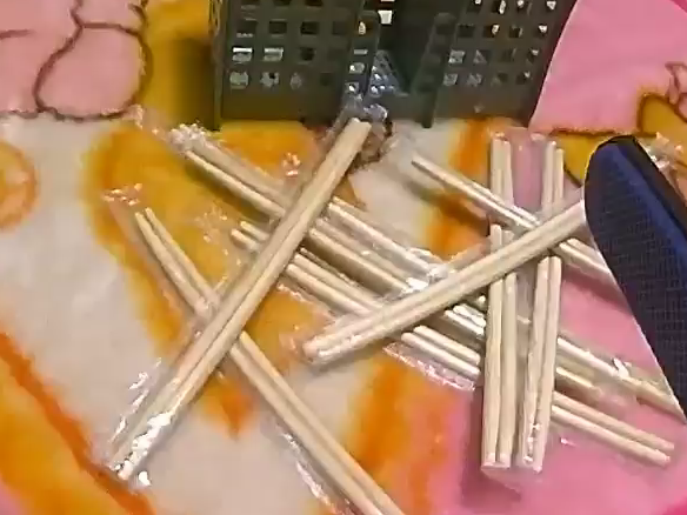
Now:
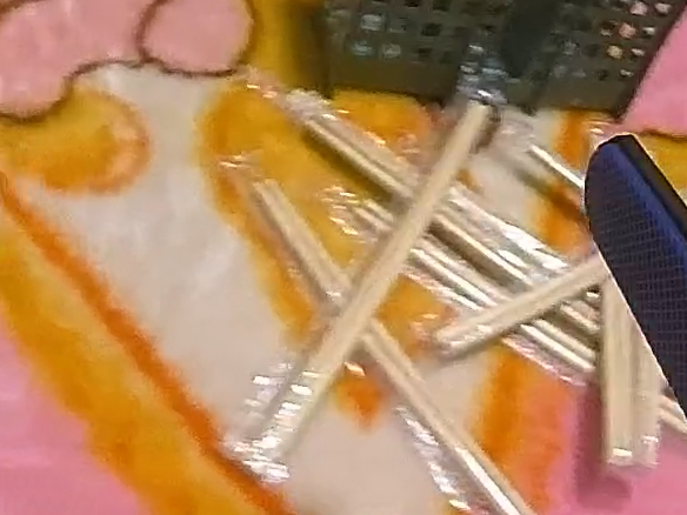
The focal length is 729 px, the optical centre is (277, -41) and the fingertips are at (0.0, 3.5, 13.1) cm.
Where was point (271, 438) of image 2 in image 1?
[139, 446]
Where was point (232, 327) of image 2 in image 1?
[108, 346]
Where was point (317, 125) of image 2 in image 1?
[196, 155]
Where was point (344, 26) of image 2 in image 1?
[221, 59]
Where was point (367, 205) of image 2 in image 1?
[242, 226]
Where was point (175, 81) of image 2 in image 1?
[67, 126]
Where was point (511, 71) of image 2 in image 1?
[402, 85]
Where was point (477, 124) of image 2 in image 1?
[357, 140]
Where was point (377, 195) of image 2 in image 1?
[253, 217]
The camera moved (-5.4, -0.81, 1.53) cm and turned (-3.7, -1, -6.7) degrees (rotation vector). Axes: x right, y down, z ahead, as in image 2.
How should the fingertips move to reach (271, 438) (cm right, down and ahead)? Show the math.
Match in image 1: (139, 446)
Lens distortion: too large to triangulate
Depth by eye ≈ 17.9 cm
Right of the camera ≈ -0.2 cm
Down from the camera ≈ 14.0 cm
Offset = (right, down, depth) − fingertips = (-0.2, 14.0, 17.9) − (0.0, 3.5, 13.1) = (-0.2, 10.5, 4.8) cm
Would closing now pinch that exact spot? no
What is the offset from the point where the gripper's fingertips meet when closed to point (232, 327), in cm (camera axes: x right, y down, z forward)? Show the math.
Match in image 1: (108, 346)
Lens distortion: too large to triangulate
Depth by eye ≈ 21.1 cm
Right of the camera ≈ -1.5 cm
Down from the camera ≈ 11.8 cm
Offset = (right, down, depth) − fingertips = (-1.5, 11.8, 21.1) − (0.0, 3.5, 13.1) = (-1.5, 8.3, 8.0) cm
Would closing now pinch that exact spot? no
